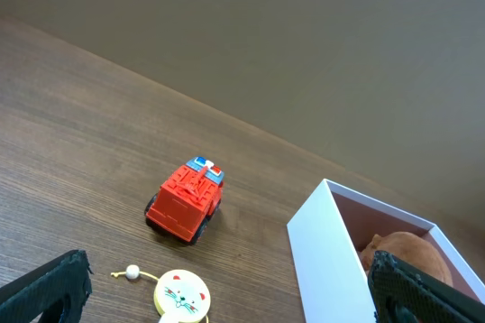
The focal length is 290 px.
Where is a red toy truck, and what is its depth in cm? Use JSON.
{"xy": [182, 206], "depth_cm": 27.0}
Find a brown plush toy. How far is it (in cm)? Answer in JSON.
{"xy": [408, 247], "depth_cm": 34.5}
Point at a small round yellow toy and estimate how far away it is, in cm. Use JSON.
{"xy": [180, 291], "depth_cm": 25.7}
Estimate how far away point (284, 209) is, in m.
0.44
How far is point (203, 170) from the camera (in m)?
0.31
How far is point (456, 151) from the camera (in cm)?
64.0
